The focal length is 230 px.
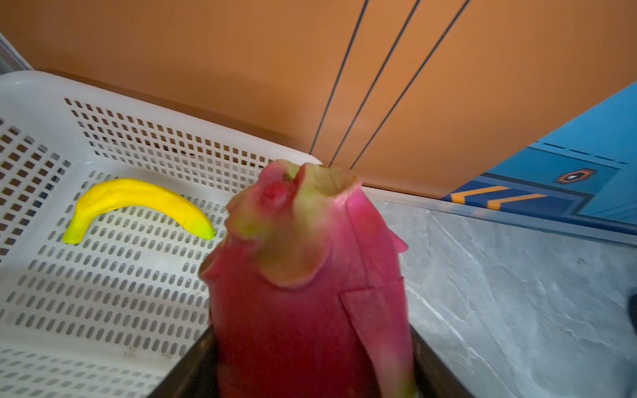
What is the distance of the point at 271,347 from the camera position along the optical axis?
6.5 cm

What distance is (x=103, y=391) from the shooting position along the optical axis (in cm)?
20.5

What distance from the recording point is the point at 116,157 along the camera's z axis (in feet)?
0.945

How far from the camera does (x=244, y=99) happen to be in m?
0.265

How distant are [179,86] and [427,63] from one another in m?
0.262

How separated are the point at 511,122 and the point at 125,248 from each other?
481 mm

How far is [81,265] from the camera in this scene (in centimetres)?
25.4

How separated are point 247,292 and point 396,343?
4.5cm

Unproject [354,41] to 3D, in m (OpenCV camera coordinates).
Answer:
(0.032, -0.130, 0.205)

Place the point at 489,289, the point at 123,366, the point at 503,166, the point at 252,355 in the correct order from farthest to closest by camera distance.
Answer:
the point at 489,289
the point at 503,166
the point at 123,366
the point at 252,355

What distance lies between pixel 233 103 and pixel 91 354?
29.1cm

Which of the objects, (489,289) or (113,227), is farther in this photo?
(489,289)

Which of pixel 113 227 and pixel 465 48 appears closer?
pixel 465 48

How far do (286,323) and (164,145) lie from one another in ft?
0.924

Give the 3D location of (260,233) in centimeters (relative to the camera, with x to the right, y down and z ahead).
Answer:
(-1.9, 1.1, 7.6)

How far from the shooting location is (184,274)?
27.9 centimetres

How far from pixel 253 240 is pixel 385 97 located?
0.775 feet

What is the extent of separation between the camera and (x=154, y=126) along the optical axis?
24.8cm

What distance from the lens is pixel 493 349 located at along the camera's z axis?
0.353 metres

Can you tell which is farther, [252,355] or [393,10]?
[393,10]

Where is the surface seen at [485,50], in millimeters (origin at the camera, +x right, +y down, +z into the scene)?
(147, -122, 209)

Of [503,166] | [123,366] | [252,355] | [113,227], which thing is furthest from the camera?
[503,166]

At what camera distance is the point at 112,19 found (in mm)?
194
